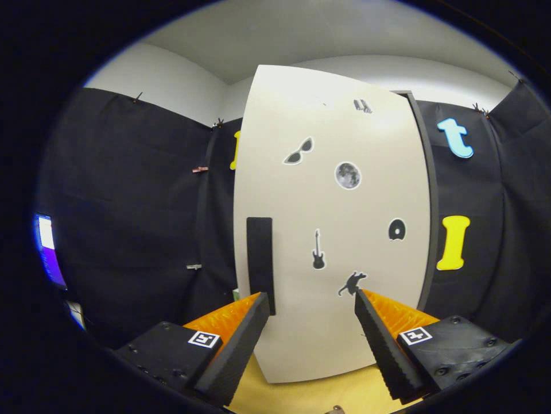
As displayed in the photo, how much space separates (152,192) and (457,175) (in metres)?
1.608

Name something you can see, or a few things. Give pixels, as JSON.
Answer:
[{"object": "black vertical handle", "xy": [259, 261]}, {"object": "lit screen", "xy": [48, 250]}, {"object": "tall white cabinet door", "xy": [335, 230]}, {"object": "yellow wooden tabletop", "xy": [318, 394]}]

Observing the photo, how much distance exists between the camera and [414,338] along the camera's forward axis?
49 millimetres

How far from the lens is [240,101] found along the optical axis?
1384 mm

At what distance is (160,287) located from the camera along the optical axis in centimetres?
90.9

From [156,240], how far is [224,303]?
647 mm

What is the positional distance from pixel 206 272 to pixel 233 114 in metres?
1.409

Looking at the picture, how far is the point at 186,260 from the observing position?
1.107 metres

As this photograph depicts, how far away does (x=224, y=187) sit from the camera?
120.2cm

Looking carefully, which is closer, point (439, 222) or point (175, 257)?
point (439, 222)

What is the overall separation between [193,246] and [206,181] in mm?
510

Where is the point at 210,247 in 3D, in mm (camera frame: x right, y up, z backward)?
(-448, -302, -1193)

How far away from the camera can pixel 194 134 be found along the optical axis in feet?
4.073

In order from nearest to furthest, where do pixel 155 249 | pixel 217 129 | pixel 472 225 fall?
pixel 472 225 → pixel 155 249 → pixel 217 129

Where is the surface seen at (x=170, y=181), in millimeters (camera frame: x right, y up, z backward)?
(-698, 189, -1088)

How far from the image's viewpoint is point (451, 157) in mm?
534

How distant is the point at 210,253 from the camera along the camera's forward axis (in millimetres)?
1188

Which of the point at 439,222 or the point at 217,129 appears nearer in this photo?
the point at 439,222
